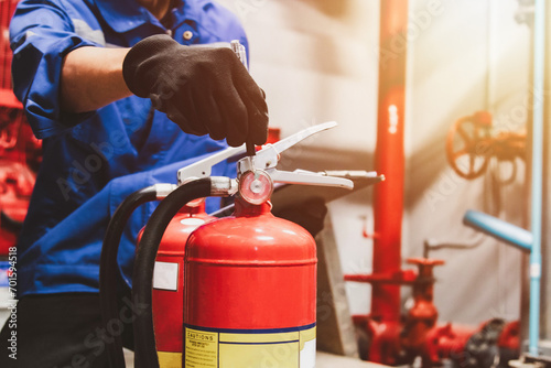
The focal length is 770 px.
So which is further, the extinguisher handle lever at pixel (309, 179) or the valve handwheel?
Farther: the valve handwheel
So which is further, the spot at (116, 63) or the spot at (509, 233)?
Farther: the spot at (509, 233)
So which is further, the black glove or the spot at (61, 9)?
Farther: the spot at (61, 9)
what depth is the spot at (26, 180) at
It's 139.0 cm away.
I want to know how far the extinguisher handle lever at pixel (309, 179) is from the black glove at pixel (198, 89).
Somewhere around 18.0 cm.
